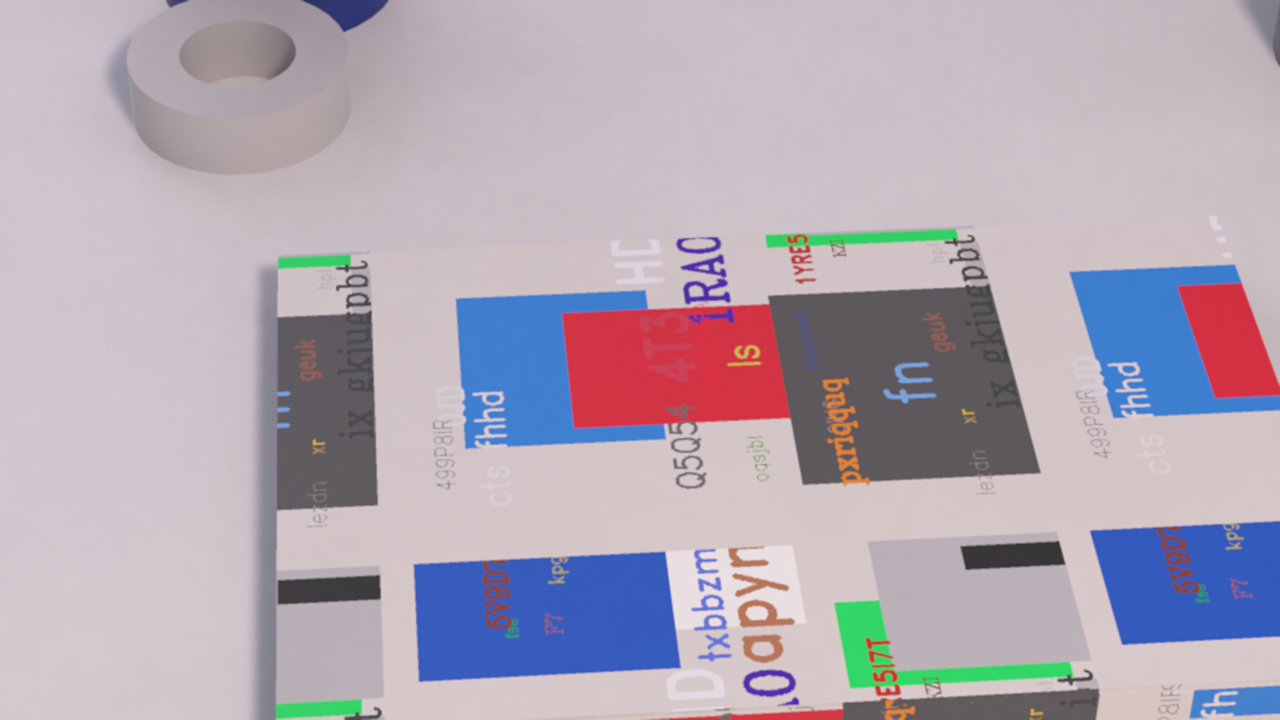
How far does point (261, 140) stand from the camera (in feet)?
2.777

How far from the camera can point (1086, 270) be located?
0.800 meters

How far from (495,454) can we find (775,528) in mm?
70

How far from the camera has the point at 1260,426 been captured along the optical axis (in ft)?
2.477

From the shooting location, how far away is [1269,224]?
33.13 inches

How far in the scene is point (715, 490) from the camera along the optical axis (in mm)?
735

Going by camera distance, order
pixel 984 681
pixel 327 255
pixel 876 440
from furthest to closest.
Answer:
pixel 327 255, pixel 876 440, pixel 984 681

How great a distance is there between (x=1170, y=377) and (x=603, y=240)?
15.7 cm

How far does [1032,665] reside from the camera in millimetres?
693

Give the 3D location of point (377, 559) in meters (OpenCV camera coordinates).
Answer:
(-0.060, 0.045, 0.716)

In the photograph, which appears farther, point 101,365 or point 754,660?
point 101,365

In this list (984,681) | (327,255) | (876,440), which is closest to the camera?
(984,681)

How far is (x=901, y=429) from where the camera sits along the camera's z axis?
2.469ft

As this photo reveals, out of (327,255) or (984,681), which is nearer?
(984,681)

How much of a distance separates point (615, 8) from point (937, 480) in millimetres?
233

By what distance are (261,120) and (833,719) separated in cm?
25.6

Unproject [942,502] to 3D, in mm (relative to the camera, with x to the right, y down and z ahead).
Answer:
(71, 33, 733)

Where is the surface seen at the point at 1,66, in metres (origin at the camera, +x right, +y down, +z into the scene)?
(-0.181, -0.083, 0.890)

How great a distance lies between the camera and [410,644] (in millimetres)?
695

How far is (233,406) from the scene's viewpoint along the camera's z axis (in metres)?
0.780

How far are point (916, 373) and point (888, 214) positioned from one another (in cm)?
8.6

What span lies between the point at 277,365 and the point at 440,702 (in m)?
0.121
